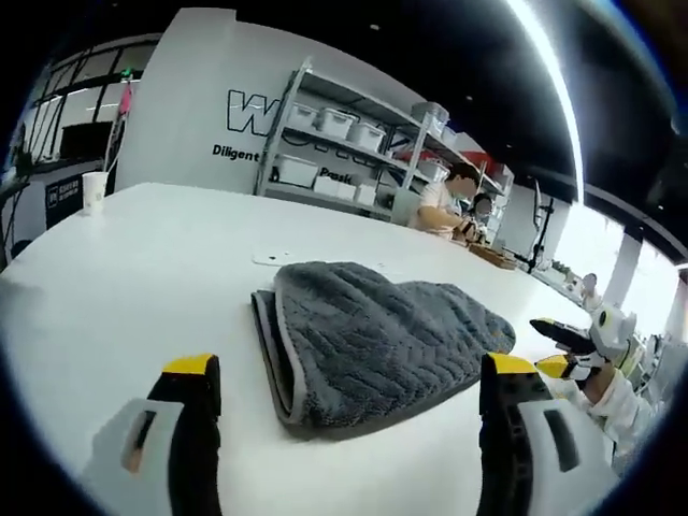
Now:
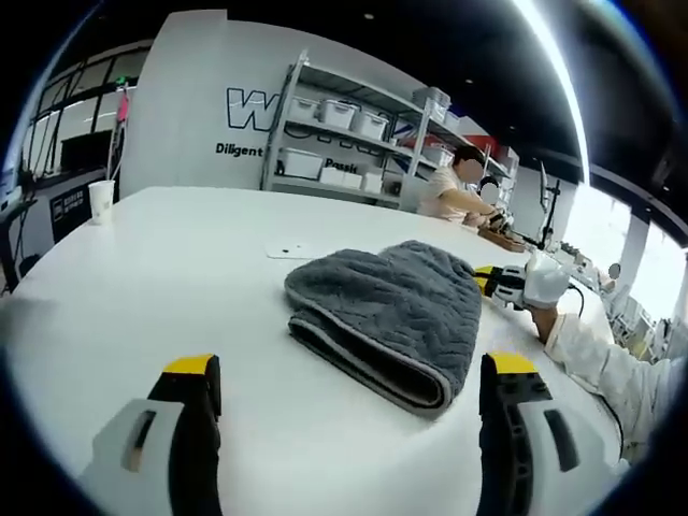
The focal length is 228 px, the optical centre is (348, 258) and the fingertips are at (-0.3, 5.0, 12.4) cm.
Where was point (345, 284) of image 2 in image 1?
[330, 291]
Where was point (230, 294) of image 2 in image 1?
[214, 295]
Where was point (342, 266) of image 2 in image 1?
[328, 271]
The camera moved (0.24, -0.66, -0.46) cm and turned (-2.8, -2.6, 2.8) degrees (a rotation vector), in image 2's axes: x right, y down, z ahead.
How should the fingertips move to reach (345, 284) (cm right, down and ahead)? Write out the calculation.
In image 1: (330, 291)
Lens distortion: small
Corrected for the turn = (330, 291) rotated by (2.8, 2.6, -2.8) degrees = (342, 280)
Parallax in y = 280 - 284 = -4 px, too small to triangulate
Depth: about 23.0 cm
Right of the camera = (x - centre x) * depth / focal length = (345 - 348) * 23.0 / 228 = -0.3 cm
Down from the camera = (y - centre y) * depth / focal length = (284 - 258) * 23.0 / 228 = 2.6 cm
From the fingertips = (right, down, depth) - fingertips = (-0.3, 2.6, 23.0) - (-0.3, 5.0, 12.4) = (0.0, -2.4, 10.6) cm
Between the fingers? no
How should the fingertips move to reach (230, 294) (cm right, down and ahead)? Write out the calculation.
In image 1: (214, 295)
Lens distortion: too large to triangulate
Depth: about 22.1 cm
Right of the camera: about -12.7 cm
Down from the camera: about 3.9 cm
From the fingertips = (right, down, depth) - fingertips = (-12.7, 3.9, 22.1) - (-0.3, 5.0, 12.4) = (-12.4, -1.1, 9.7) cm
Between the fingers? no
